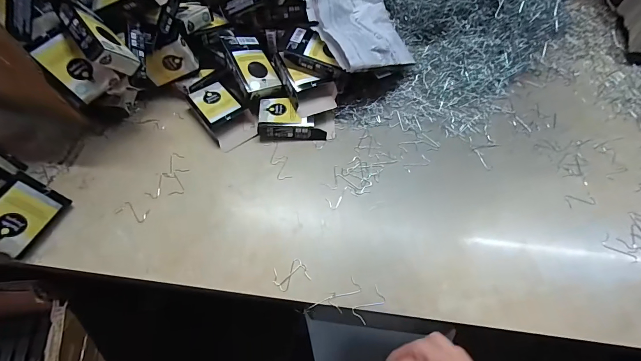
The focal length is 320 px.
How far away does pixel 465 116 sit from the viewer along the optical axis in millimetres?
440

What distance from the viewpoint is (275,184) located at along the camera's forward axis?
1.267ft

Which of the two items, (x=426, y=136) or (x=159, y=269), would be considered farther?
(x=426, y=136)

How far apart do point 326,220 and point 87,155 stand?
309 mm

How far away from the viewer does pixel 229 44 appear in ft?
1.382

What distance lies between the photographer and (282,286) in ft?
1.059

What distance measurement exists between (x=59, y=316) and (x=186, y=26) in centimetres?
36.7

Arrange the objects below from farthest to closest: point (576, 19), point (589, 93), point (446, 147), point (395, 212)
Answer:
point (576, 19) > point (589, 93) > point (446, 147) > point (395, 212)

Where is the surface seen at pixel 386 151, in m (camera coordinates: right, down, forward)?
(0.085, -0.038, 0.412)

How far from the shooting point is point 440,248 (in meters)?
0.345

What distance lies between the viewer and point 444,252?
343mm

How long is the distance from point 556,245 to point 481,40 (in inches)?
11.93

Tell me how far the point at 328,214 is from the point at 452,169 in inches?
6.54

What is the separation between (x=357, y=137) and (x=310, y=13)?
169 mm

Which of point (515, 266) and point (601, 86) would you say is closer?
point (515, 266)

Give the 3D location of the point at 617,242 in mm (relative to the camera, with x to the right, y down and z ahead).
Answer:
(324, 68, 350)

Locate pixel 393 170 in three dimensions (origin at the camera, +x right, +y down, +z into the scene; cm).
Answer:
(9.0, -1.2, 39.6)

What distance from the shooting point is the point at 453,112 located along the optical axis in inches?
17.51

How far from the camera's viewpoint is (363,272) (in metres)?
0.333

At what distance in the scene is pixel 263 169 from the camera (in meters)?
0.395

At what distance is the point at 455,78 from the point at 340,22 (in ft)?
0.606

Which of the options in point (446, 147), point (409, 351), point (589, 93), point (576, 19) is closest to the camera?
point (409, 351)
